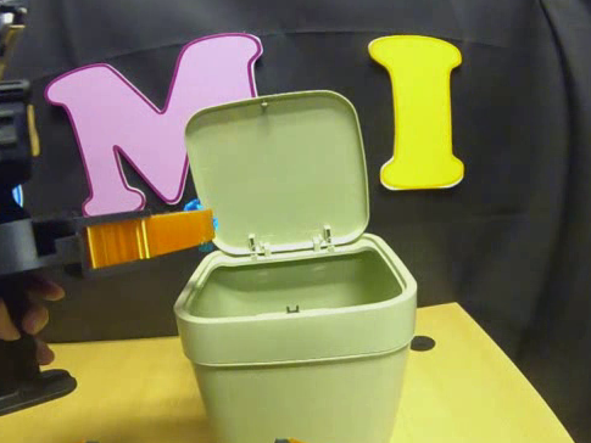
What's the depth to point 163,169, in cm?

59.3 cm or so.

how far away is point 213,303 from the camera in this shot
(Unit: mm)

Close to 414 mm.

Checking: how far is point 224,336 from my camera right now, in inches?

Close to 10.4 in.

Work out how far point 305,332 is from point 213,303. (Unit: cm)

Around 18.3 cm, point to point.

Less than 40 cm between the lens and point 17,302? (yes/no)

yes

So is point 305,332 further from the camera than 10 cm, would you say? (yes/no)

yes

